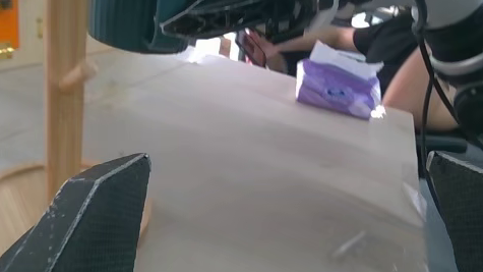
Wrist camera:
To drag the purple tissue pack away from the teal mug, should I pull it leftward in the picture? no
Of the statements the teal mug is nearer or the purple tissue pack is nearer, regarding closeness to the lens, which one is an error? the purple tissue pack is nearer
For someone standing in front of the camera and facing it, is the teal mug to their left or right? right
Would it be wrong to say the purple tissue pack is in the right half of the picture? no
